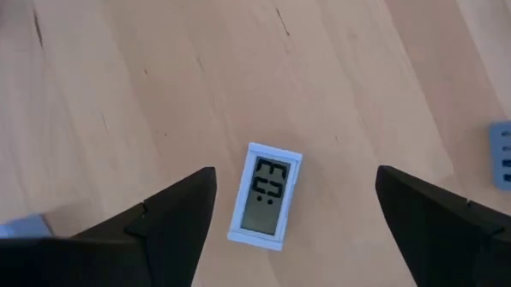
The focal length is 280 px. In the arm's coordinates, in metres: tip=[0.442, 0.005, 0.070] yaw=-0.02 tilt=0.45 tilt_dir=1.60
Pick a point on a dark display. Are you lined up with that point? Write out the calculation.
Dark display: pixel (263, 195)
Where the gripper would land: (292, 169)
Gap right in the picture ≈ -0.018 m
Gap up in the picture ≈ -0.016 m
Picture right, in the arm's axes = (cos(yaw), sin(yaw)) = (cos(-0.02), sin(-0.02)) = (1.000, -0.020)
Picture up, in the arm's axes = (-sin(yaw), cos(yaw)) = (0.020, 1.000)
Move = gap right * picture right + gap up * picture up = -0.018 * (1.000, -0.020) + (-0.016) * (0.020, 1.000) = (-0.018, -0.016) m
New position = tip + move = (0.442, 0.005) + (-0.018, -0.016) = (0.424, -0.011) m
Length of the move = sqrt((-0.018)^2 + (-0.016)^2) = 0.024 m
Lined up (within 0.02 m)? 0.024 >= 0.02, so no
